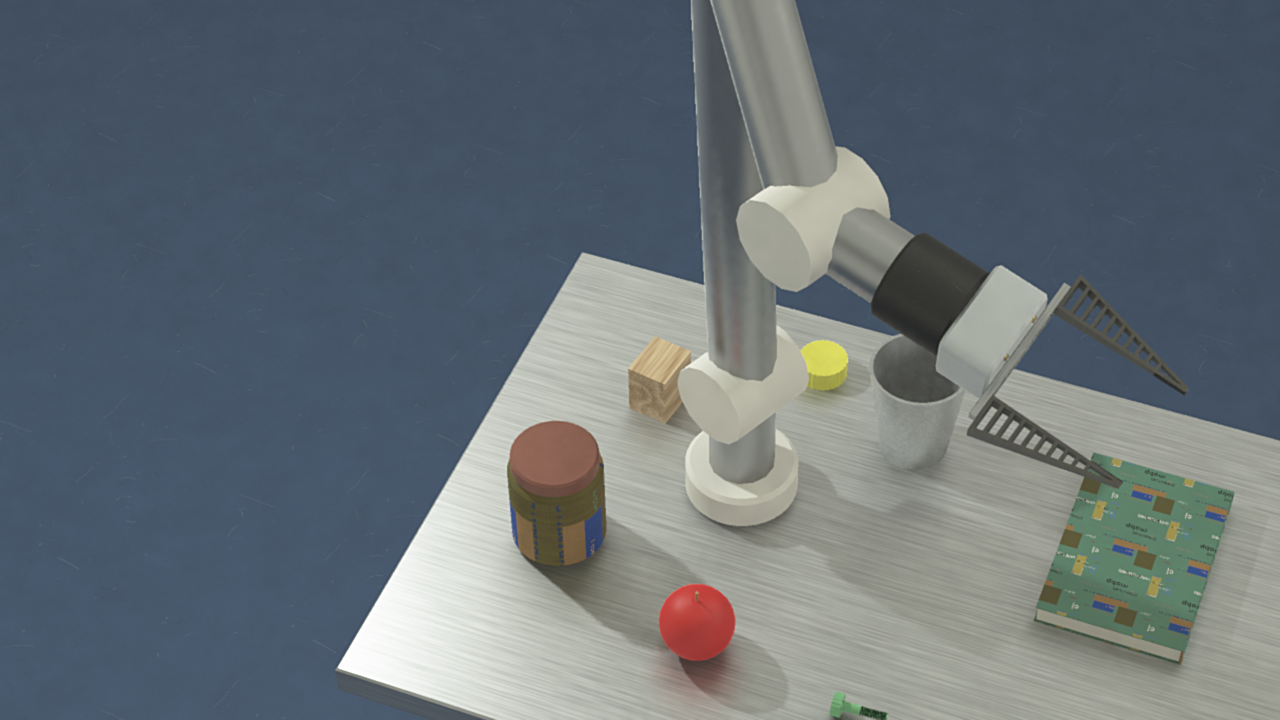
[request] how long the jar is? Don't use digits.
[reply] twelve centimetres
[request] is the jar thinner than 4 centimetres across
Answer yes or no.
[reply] no
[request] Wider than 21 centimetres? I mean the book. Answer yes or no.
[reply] no
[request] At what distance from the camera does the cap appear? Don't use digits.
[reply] two hundred twenty-five centimetres
